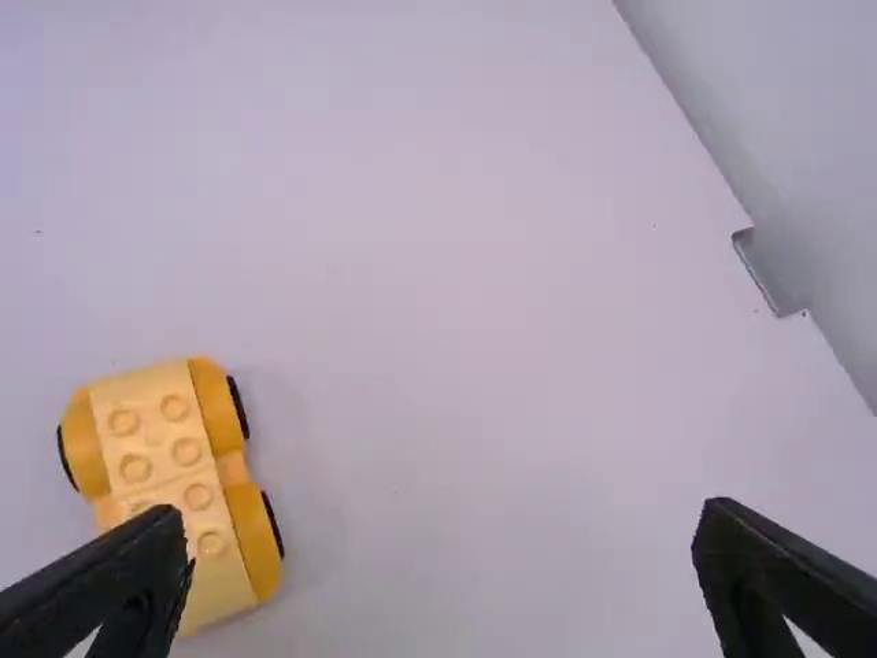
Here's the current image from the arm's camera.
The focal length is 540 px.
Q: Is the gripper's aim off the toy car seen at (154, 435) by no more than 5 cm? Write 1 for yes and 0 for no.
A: 0
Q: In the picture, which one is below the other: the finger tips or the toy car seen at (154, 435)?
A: the finger tips
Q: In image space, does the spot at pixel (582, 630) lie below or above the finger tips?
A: below
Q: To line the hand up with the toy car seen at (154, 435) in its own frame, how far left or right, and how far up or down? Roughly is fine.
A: left by 10 cm, then down by 4 cm
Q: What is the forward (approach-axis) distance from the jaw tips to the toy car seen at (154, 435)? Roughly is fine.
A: around 8 cm
